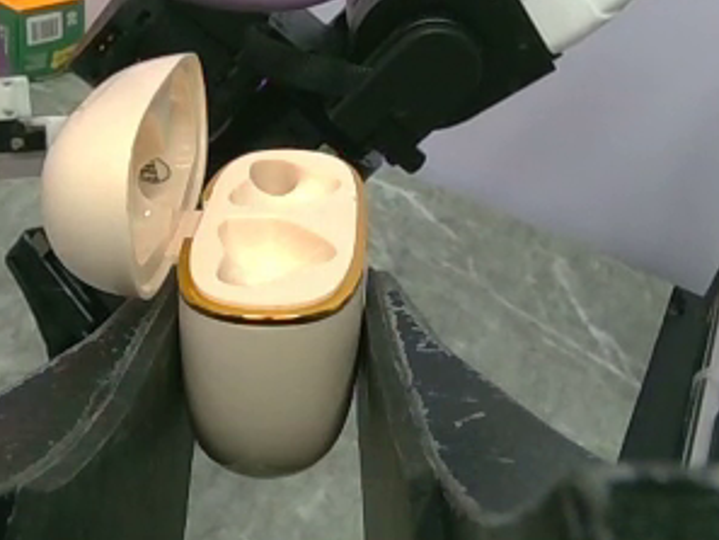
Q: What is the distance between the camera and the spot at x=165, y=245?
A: 12.2 cm
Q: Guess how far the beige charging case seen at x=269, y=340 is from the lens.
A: 10.8 cm
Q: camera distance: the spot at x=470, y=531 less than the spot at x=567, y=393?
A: Yes
